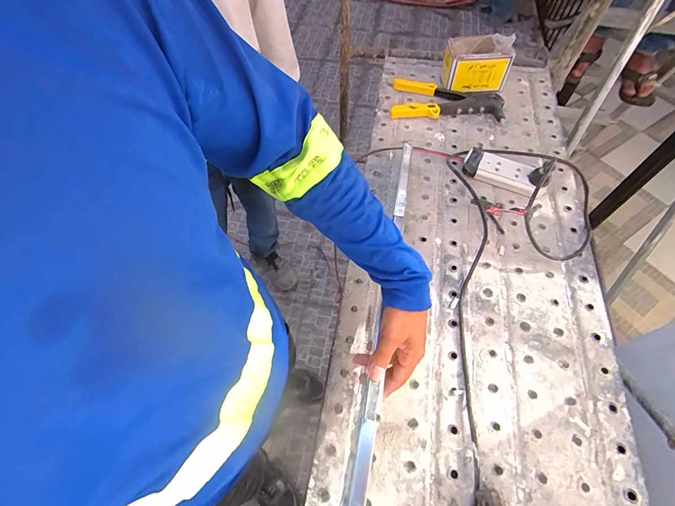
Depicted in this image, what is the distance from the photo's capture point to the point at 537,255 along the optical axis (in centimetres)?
59.0

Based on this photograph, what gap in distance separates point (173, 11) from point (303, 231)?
150.8 cm

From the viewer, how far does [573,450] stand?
445 mm

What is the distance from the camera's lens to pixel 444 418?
0.467m

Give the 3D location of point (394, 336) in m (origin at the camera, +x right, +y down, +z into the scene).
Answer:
(0.065, 0.095, 0.392)

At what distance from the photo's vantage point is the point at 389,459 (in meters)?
0.445

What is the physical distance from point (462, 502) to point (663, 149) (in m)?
1.533

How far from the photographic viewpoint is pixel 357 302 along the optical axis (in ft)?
1.832

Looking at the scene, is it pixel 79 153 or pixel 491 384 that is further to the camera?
pixel 491 384

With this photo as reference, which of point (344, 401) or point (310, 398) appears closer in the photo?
point (344, 401)

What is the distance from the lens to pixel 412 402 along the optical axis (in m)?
0.480

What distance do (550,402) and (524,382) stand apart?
0.039 m

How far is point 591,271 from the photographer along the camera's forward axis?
1.884 feet

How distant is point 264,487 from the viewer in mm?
1198

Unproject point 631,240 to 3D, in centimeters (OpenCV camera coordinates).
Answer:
(146.3, -6.3, 171.1)

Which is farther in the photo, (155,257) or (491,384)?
(491,384)

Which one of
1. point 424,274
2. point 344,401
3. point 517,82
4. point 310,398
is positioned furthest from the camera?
point 310,398

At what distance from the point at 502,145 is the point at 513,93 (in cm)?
19.5

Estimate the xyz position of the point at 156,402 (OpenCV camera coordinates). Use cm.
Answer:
(-11.7, 9.6, 22.2)

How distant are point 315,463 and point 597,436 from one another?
37.3 centimetres

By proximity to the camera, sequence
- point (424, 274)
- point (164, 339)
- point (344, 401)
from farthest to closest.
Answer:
point (344, 401), point (424, 274), point (164, 339)

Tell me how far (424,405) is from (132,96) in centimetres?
47.7

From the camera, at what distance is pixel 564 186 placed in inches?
26.45
